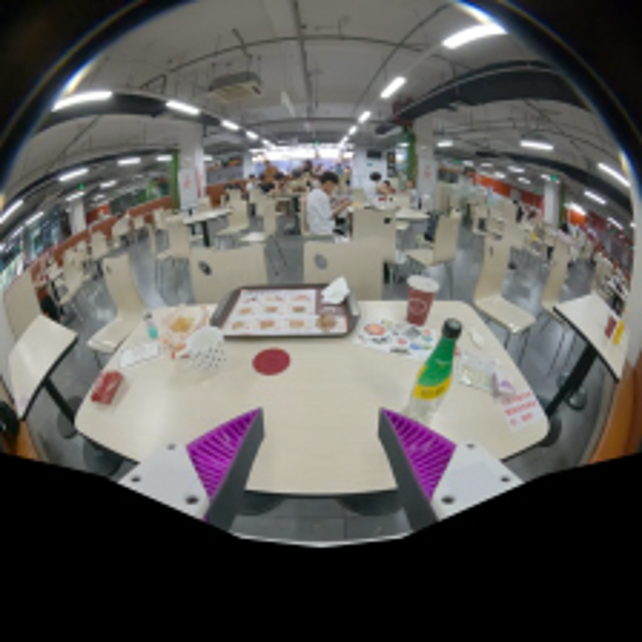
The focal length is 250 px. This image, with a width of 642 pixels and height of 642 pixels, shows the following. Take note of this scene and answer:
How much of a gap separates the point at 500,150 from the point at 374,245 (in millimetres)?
7790

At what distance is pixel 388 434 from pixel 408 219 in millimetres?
2331

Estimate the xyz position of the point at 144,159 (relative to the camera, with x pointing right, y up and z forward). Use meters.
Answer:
(-5.259, 4.750, 4.650)

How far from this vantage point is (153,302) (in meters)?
2.43

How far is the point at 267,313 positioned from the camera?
2.441ft

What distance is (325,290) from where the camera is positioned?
0.83 m

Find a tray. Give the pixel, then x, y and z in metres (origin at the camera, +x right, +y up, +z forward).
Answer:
[285, 310], at (-0.113, 0.026, 0.755)

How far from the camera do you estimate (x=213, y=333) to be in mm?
560

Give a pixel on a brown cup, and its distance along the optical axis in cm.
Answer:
[419,302], 65.0 cm

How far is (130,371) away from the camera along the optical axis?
1.724 ft

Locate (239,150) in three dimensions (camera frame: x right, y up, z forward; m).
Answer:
(-2.555, 5.194, 6.059)

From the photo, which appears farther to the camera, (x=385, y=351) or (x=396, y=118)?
(x=396, y=118)

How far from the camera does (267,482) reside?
333mm

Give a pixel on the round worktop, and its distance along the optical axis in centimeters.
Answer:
(288,425), 43.3 centimeters

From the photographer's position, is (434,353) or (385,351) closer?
(434,353)

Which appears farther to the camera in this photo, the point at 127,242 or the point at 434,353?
the point at 127,242

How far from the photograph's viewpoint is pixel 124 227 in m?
4.78

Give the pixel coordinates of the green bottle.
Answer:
[437, 362]

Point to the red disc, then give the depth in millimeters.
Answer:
[270, 362], 576 millimeters

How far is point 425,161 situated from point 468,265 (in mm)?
4017

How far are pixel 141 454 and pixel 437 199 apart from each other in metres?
7.14

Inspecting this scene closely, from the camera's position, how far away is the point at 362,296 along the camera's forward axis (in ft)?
3.53
